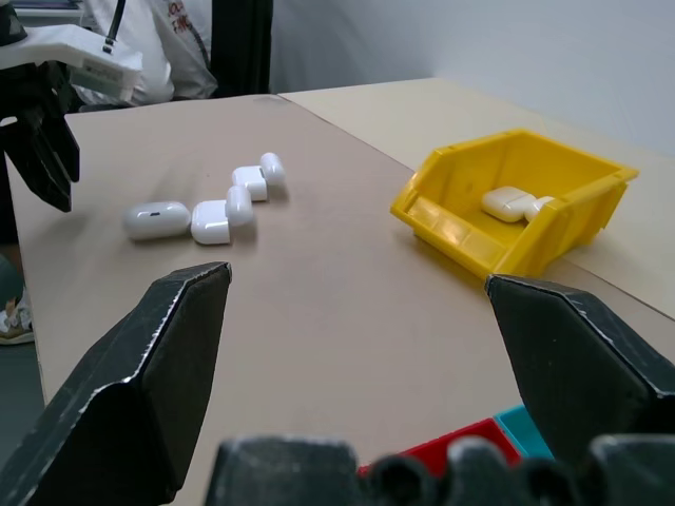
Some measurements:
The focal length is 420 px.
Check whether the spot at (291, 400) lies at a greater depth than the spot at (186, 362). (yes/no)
yes
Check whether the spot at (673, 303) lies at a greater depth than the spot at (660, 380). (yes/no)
yes
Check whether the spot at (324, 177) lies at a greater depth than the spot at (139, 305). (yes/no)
yes
